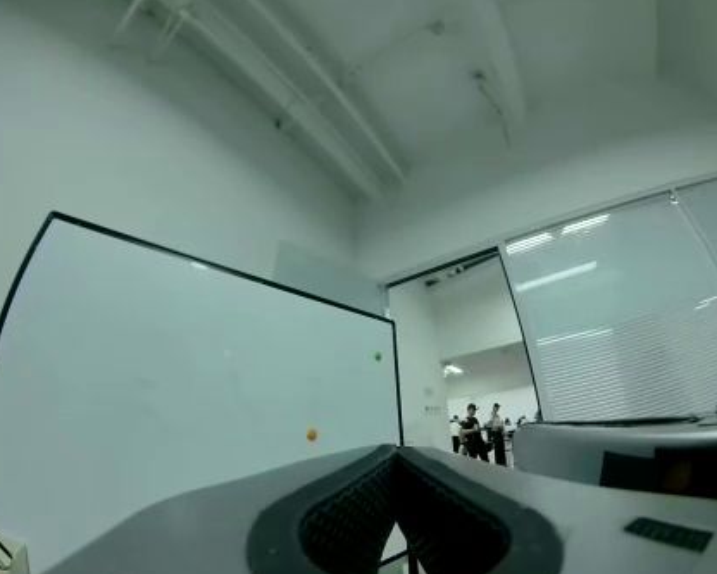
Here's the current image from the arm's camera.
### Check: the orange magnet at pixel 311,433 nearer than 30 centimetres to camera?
no

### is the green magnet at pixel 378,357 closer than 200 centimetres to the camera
yes

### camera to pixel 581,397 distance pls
95.3 centimetres

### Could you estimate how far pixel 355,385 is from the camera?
82.1 centimetres

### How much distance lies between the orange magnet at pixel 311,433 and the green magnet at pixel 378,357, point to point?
37.5 centimetres

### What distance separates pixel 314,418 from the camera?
68.6 centimetres

